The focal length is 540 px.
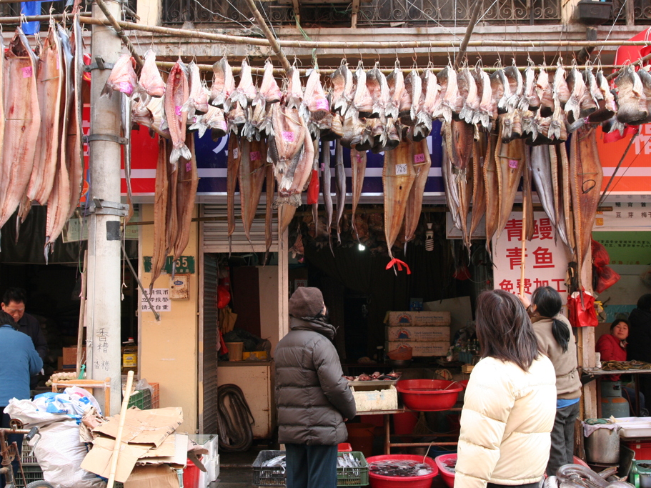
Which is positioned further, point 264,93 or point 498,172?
point 498,172

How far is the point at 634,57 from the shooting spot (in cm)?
531

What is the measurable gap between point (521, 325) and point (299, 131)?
258 centimetres

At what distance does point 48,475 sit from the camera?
13.0ft

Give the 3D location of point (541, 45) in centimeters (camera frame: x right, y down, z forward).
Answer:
(204, -187, 508)

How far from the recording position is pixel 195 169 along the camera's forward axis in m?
5.25

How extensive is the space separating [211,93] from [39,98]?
145cm

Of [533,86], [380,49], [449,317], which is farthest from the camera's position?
[449,317]

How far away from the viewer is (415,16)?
6.07 m

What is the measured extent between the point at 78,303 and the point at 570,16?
363 inches

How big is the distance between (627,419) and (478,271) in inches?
111

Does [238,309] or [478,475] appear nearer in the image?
[478,475]

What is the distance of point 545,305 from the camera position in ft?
15.4

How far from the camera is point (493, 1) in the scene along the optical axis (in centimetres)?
607

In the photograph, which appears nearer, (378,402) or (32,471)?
(32,471)

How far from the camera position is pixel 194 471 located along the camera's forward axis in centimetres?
528

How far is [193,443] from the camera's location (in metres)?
4.57

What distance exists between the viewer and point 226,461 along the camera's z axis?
684cm

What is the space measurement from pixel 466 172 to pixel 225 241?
9.58ft

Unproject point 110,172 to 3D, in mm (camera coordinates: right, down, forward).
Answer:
(-1639, -545, 4117)

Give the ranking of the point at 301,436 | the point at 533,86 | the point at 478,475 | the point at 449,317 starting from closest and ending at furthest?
the point at 478,475
the point at 301,436
the point at 533,86
the point at 449,317

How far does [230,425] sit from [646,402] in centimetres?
560

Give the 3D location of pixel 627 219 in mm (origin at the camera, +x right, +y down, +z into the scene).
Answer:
(3454, -278, 6160)
